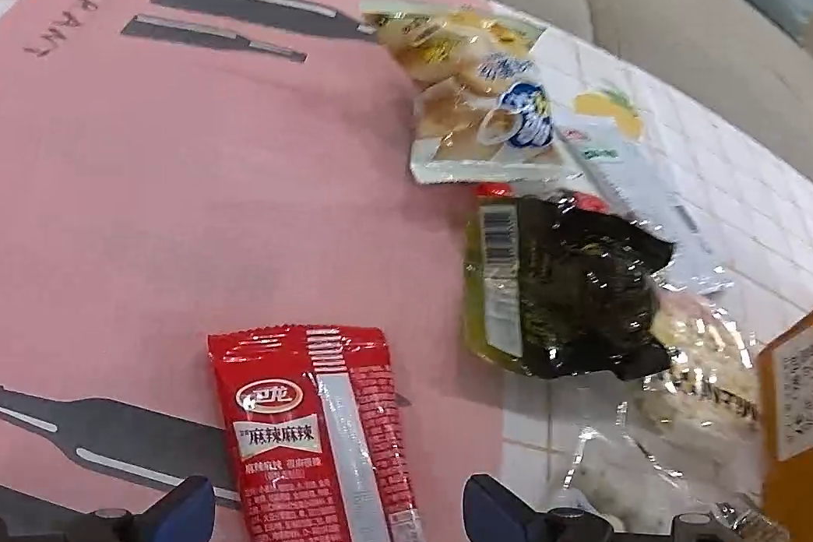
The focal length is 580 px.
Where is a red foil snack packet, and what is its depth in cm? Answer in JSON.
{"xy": [307, 399], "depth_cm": 18.5}
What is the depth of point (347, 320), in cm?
21.8
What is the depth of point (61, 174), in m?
0.216
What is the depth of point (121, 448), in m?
0.176
